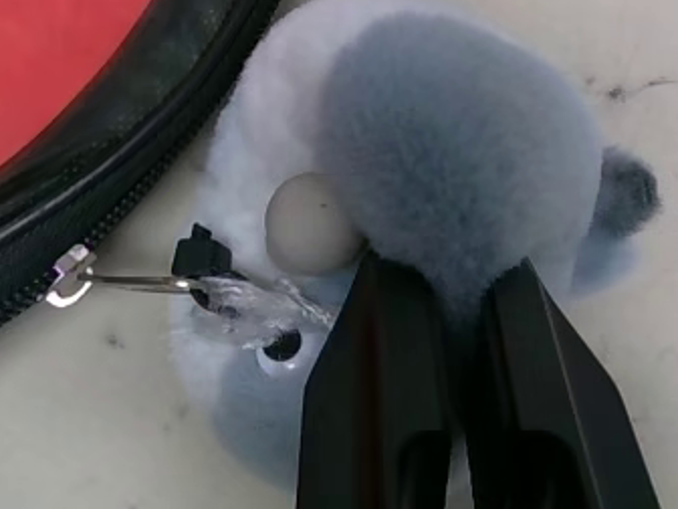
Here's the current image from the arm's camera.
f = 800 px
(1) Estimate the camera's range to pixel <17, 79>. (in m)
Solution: 0.167 m
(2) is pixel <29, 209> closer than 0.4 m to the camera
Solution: yes
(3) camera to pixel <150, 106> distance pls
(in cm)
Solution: 16.7 cm
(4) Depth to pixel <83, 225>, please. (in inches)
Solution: 6.5 in
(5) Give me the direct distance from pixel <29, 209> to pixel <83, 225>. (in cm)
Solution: 1.1 cm
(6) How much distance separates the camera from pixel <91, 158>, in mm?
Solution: 164 mm
